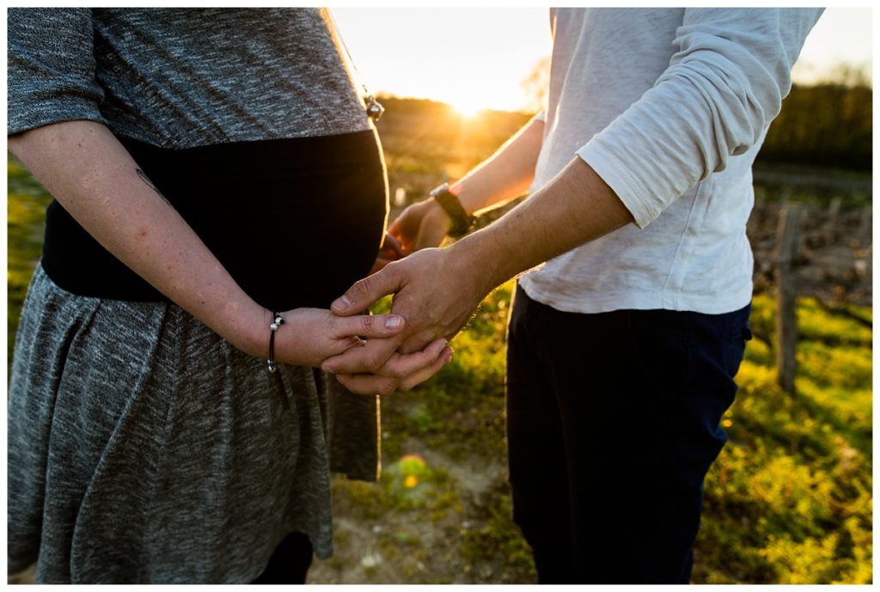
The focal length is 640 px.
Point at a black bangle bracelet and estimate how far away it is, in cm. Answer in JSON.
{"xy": [271, 339], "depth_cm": 54.6}
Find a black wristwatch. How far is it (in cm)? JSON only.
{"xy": [453, 210], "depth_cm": 81.6}
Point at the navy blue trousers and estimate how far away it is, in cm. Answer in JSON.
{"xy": [615, 436], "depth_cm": 67.3}
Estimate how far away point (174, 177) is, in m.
0.556
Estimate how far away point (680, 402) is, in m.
0.643
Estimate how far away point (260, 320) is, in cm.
54.5
